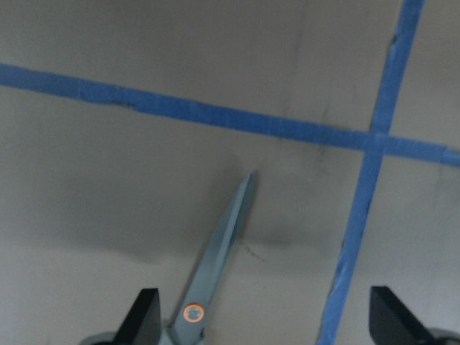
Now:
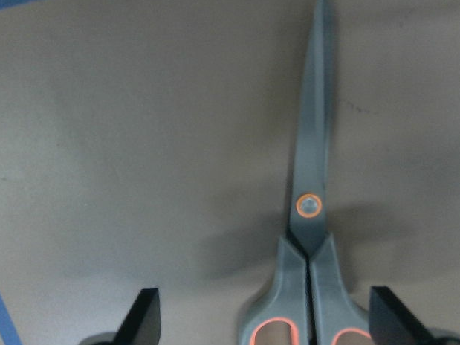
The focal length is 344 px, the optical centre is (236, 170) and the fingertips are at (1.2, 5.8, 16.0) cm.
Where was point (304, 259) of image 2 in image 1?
out of view
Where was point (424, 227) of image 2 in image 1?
out of view
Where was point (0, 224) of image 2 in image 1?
out of view
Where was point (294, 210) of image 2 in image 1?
[181, 313]
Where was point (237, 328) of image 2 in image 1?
out of view
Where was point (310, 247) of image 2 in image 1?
[184, 343]
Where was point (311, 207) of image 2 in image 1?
[194, 315]
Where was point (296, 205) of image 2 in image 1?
[184, 310]
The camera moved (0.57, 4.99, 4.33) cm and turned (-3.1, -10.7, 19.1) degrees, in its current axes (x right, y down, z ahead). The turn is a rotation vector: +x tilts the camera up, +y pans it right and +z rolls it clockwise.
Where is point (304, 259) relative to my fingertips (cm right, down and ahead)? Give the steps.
In image 1: out of view, so can't triangulate
Estimated depth ≈ 15.0 cm
Right of the camera = (x − centre x) × depth / focal length = (304 − 236) × 15.0 / 344 = 3.0 cm
Down from the camera = (y − centre y) × depth / focal length = (259 − 170) × 15.0 / 344 = 3.9 cm
Offset = (right, down, depth) − fingertips = (3.0, 3.9, 15.0) − (1.2, 5.8, 16.0) = (1.8, -1.9, -1.0) cm
Between the fingers? no
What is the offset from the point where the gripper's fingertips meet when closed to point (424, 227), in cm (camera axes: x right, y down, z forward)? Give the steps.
In image 1: out of view, so can't triangulate
Estimated depth ≈ 15.2 cm
Right of the camera = (x − centre x) × depth / focal length = (424 − 236) × 15.2 / 344 = 8.3 cm
Down from the camera = (y − centre y) × depth / focal length = (227 − 170) × 15.2 / 344 = 2.5 cm
Offset = (right, down, depth) − fingertips = (8.3, 2.5, 15.2) − (1.2, 5.8, 16.0) = (7.1, -3.3, -0.8) cm
Between the fingers? no
